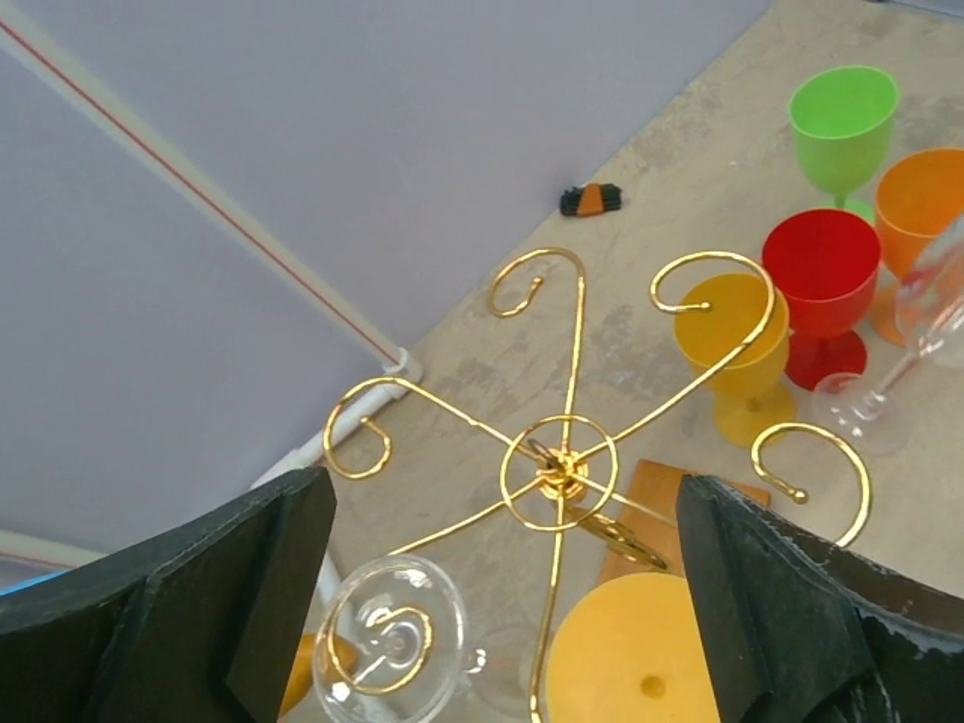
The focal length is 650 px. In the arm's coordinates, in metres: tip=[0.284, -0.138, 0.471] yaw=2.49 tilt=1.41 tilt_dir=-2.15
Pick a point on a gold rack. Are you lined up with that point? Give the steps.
Gold rack: pixel (564, 482)
Going straight down, the gripper lands at: (628, 584)
Error right in the picture ≈ -0.032 m
Error up in the picture ≈ 0.054 m
Picture right, in the arm's axes = (cos(yaw), sin(yaw)) = (cos(2.49), sin(2.49)) = (-0.795, 0.606)
Picture up, in the arm's axes = (-sin(yaw), cos(yaw)) = (-0.606, -0.795)
Move = error right × picture right + error up × picture up = -0.032 × (-0.795, 0.606) + 0.054 × (-0.606, -0.795) = (-0.007, -0.062) m
Target = tip + move = (0.284, -0.138) + (-0.007, -0.062) = (0.277, -0.200) m
Distance to move = √((-0.007)² + (-0.062)²) = 0.062 m
Lined up (within 0.02 m)? 0.062 ≥ 0.02, so no
